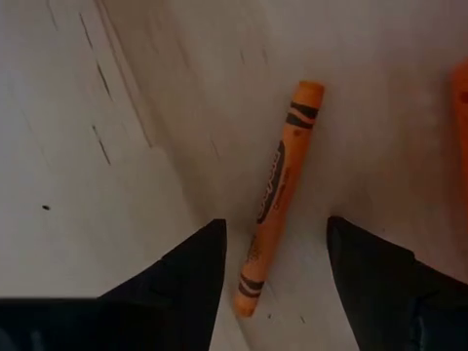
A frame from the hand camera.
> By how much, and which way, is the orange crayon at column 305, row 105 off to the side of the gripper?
Right 5 mm
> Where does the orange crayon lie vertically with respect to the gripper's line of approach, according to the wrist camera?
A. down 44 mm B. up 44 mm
B. up 44 mm
